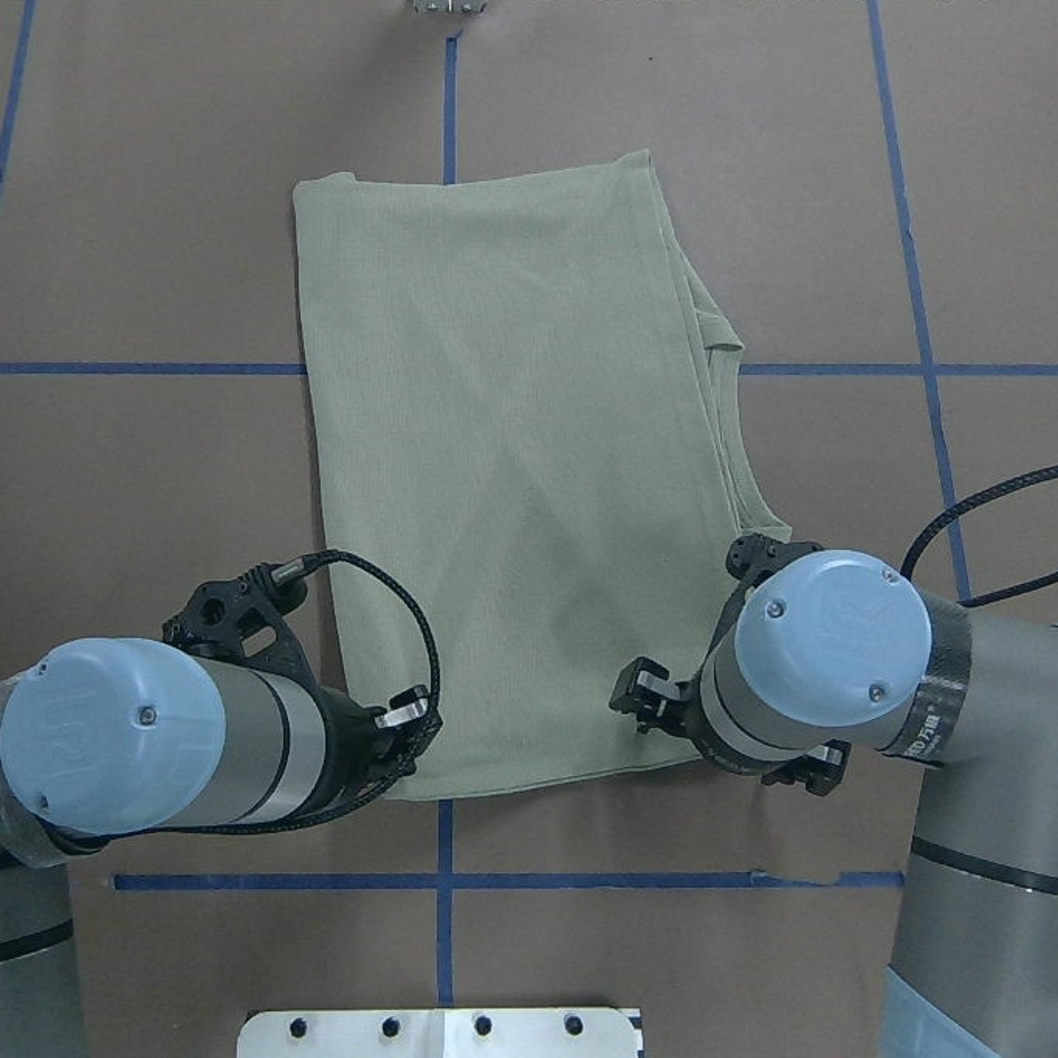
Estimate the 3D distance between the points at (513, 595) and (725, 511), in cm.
17.6
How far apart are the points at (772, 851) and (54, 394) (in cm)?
66.1
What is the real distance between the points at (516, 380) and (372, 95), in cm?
31.9
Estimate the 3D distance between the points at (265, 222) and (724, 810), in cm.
61.3
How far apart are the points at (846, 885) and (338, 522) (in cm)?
44.6
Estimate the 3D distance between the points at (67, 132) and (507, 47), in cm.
41.2
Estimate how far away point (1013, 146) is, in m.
0.983
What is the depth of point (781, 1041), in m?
0.726
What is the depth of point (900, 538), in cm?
85.4
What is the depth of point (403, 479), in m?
0.852
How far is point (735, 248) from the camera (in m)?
0.927
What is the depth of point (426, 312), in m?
0.905
